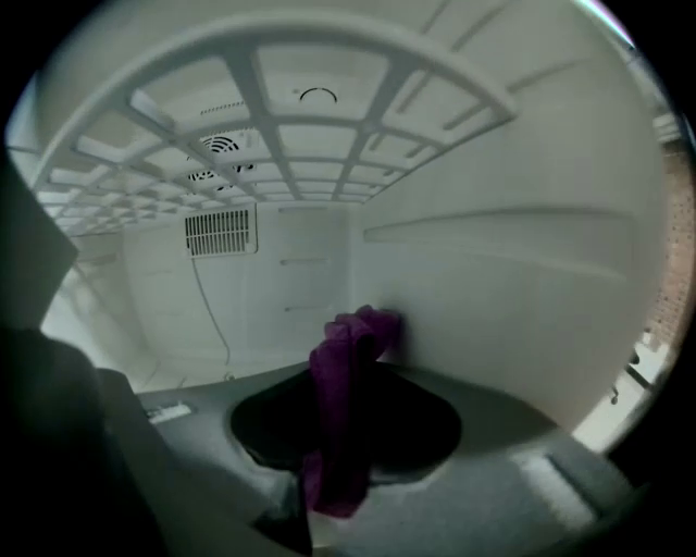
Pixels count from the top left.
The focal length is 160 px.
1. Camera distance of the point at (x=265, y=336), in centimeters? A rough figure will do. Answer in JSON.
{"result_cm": 19}
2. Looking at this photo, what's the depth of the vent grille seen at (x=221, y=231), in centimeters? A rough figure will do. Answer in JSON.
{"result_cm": 16}
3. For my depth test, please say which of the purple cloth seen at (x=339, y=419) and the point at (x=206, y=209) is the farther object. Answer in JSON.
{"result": "point at (x=206, y=209)"}
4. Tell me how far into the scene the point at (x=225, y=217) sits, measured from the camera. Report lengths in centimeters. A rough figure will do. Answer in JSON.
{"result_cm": 16}
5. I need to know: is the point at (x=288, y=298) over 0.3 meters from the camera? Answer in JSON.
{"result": false}
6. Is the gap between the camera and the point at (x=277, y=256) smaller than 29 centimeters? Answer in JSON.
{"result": true}
